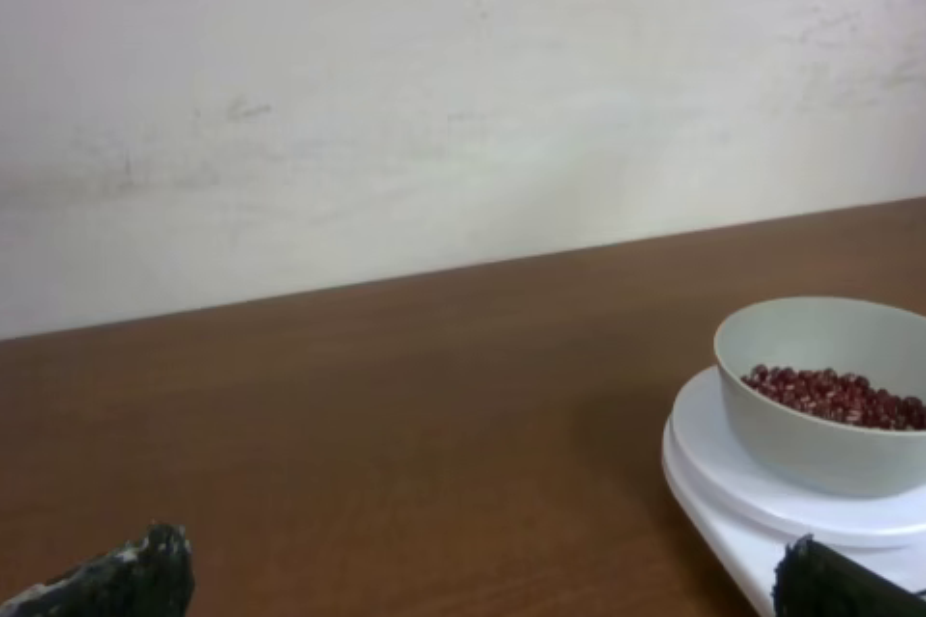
Prompt: In this wrist-cam shot, is the bowl at pixel x=869, y=338 on the left or the right side of the fingers? Use a full sentence.
Response: Compared with the jaws, the bowl at pixel x=869, y=338 is off to the right.

Prompt: Looking down the gripper's axis, how far ahead of the tips is the bowl at pixel x=869, y=338? Use a full sentence.
Response: For the fingertips to be even with the bowl at pixel x=869, y=338, the arm must advance 23.1 centimetres.

